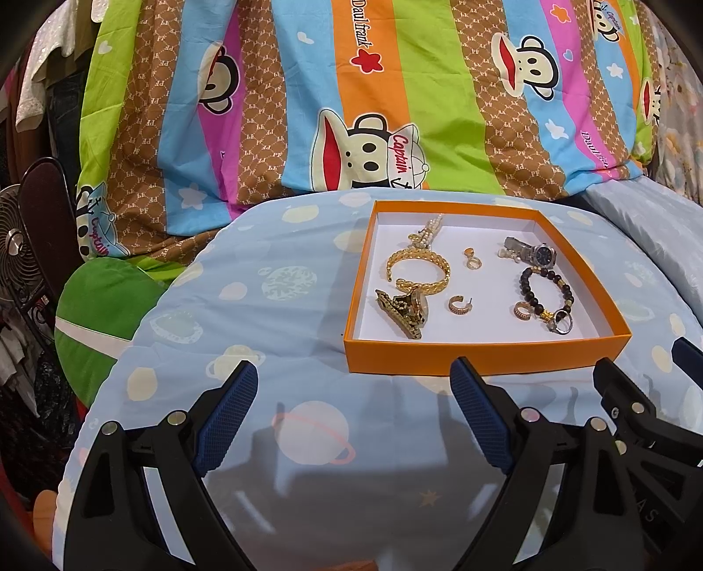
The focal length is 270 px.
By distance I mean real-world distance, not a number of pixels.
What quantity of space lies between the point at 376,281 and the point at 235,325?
124mm

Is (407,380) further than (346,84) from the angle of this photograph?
No

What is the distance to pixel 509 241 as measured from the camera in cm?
25.2

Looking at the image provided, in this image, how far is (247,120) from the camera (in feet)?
1.567

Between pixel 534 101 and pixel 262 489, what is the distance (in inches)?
29.99

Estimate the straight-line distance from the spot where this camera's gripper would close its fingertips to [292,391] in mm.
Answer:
55

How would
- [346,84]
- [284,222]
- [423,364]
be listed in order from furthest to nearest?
[346,84]
[284,222]
[423,364]

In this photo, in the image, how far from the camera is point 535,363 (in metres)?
0.134

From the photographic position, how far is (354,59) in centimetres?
39.4

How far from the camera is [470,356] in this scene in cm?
13.8

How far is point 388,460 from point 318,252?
20.9cm

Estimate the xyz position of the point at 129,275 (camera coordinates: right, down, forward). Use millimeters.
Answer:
(-385, -17, 353)

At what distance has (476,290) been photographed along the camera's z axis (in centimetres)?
21.1

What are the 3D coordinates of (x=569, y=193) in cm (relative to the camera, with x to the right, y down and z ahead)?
(41.8, -17.7, 37.0)

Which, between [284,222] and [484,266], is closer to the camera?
[484,266]

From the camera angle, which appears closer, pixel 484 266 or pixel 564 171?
pixel 484 266

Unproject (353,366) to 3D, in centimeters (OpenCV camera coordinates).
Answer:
(0.1, 4.9, 15.9)

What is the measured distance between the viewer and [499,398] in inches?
2.96

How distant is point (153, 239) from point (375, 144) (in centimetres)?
46.9

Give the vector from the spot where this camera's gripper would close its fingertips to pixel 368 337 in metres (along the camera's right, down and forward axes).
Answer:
(0.012, 0.001, 0.053)

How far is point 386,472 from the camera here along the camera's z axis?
11.3 centimetres

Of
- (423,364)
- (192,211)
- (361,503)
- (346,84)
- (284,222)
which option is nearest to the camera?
(361,503)

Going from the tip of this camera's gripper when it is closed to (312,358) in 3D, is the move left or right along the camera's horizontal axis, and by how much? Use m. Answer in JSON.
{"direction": "left", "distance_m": 0.026}

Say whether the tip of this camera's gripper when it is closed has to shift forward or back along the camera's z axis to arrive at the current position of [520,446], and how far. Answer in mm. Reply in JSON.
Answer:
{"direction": "back", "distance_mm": 75}

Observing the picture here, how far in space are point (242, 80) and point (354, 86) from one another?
28.0 cm

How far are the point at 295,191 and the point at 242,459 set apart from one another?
0.446 meters

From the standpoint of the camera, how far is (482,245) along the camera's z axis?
0.264 m
